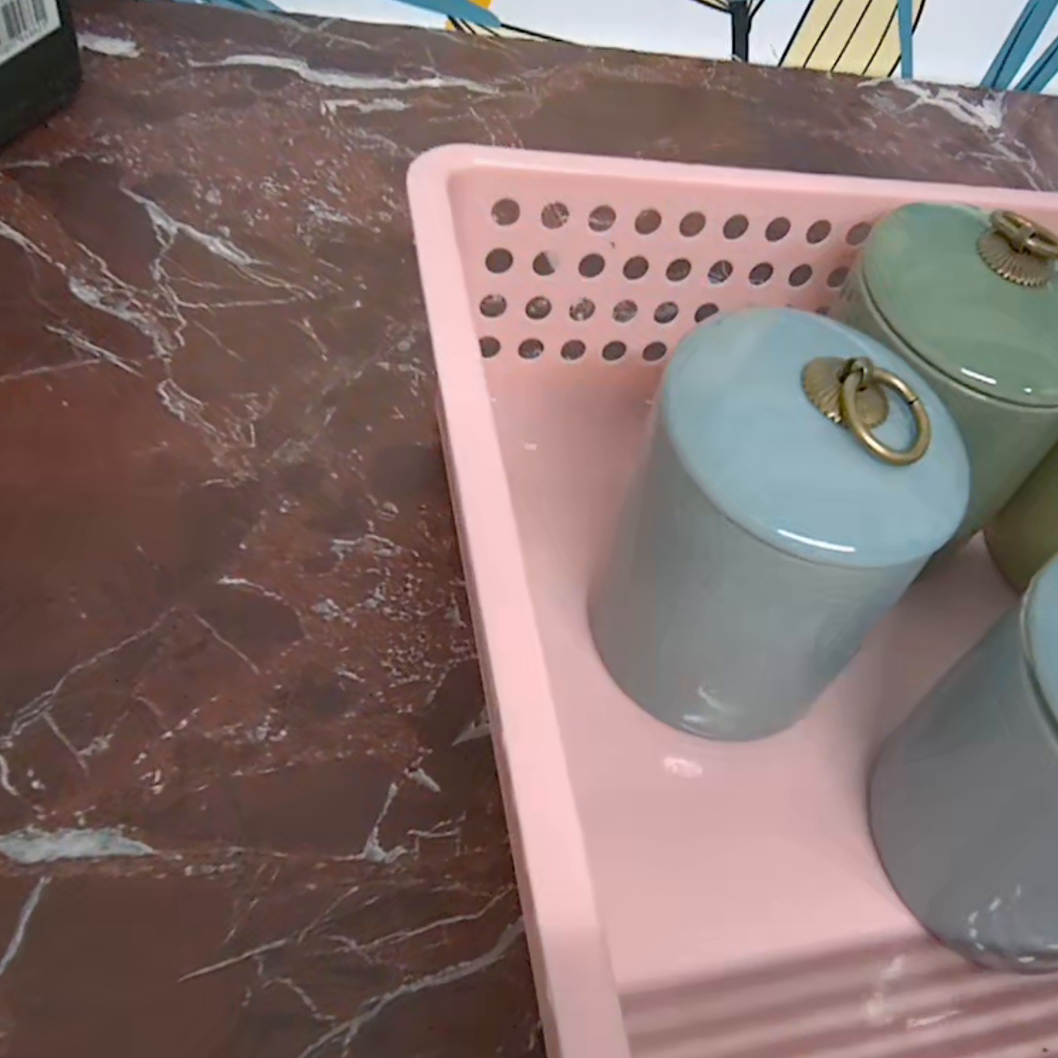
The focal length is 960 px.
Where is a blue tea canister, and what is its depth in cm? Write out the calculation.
Position in the image: (801, 488)
Opposite edges: (636, 483), (913, 578)
Size in pixels = √((913 - 636)² + (578 - 483)²) = 293 px
True size ≈ 6.9 cm
Distance = focal length × true size / size in pixels = 960 × 6.9 / 293 = 22.6 cm
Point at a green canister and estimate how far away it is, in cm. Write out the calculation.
Position in the image: (971, 293)
Opposite edges: (909, 205), (1046, 451)
Size in pixels = √((1046 - 909)² + (451 - 205)²) = 282 px
True size ≈ 7.9 cm
Distance = focal length × true size / size in pixels = 960 × 7.9 / 282 = 26.9 cm
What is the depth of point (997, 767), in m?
0.221
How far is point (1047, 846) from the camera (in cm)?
21.6
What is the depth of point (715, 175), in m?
0.289
